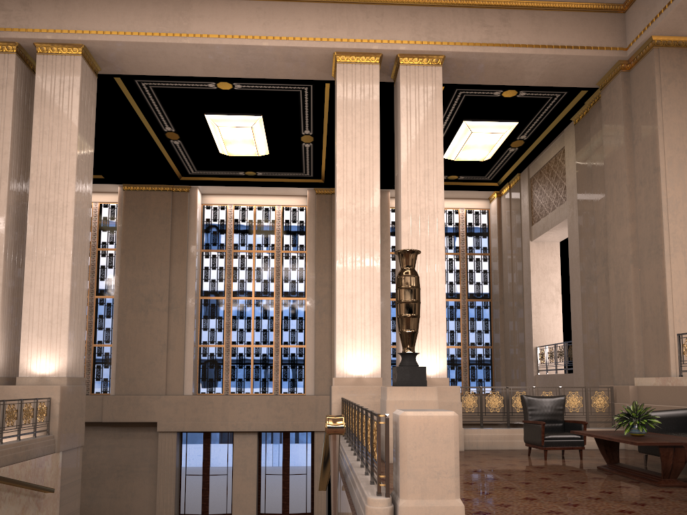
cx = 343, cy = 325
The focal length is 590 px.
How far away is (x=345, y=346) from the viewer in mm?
9158

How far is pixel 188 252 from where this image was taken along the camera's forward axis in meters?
16.0

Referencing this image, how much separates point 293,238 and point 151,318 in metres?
4.47

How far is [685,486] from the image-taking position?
5.72m

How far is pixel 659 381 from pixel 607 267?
267 cm

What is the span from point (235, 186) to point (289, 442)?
23.2 ft

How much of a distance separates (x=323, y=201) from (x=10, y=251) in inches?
344

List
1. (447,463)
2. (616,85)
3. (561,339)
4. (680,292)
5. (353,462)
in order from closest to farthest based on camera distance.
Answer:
(447,463), (353,462), (680,292), (616,85), (561,339)

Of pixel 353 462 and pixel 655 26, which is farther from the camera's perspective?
pixel 655 26

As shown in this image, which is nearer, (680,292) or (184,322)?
(680,292)

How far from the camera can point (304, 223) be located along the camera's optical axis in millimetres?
16825

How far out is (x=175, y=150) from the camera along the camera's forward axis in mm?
14036

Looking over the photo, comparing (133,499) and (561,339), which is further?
(133,499)

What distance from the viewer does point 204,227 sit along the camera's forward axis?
16.7m

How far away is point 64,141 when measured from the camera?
30.3 ft

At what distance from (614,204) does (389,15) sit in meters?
4.89

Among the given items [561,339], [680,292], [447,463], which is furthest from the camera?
[561,339]

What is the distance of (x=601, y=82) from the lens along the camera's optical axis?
10464 millimetres

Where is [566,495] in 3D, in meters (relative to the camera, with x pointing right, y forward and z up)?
(1.98, 5.26, -1.52)

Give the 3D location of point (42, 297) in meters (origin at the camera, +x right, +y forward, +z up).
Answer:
(-4.58, 8.99, 0.43)

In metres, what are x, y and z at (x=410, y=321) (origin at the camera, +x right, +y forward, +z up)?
(0.88, 7.83, 0.05)

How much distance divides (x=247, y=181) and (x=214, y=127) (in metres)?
3.52

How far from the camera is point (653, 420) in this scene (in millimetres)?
6245
